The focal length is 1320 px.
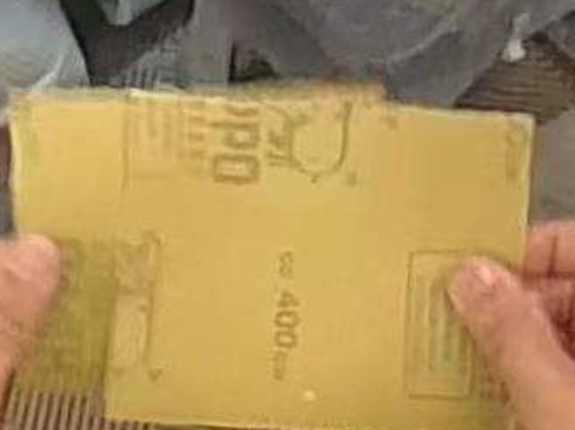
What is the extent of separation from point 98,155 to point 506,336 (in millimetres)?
148

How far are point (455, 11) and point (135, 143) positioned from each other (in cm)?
64.7

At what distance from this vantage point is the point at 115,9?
1.408 metres

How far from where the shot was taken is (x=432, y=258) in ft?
1.532

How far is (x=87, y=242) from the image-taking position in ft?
1.468

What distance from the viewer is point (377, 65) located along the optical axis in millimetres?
1037

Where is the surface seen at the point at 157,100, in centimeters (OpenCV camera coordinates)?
(-4.5, -4.0, 45.9)

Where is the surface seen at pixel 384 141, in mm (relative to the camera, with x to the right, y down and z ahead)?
(34, -26, 466)

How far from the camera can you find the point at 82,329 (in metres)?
0.454

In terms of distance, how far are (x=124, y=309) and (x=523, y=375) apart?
0.134 metres

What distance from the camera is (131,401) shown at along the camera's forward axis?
459mm

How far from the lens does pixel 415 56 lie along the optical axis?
104.0 cm

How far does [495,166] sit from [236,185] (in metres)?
0.090

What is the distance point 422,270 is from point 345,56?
0.594m

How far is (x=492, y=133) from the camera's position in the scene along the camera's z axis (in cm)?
46.1

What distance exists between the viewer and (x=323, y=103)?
1.537 ft

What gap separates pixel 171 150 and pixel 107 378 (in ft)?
0.269

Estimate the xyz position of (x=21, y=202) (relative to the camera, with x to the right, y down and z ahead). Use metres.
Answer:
(-0.089, -0.004, 0.438)
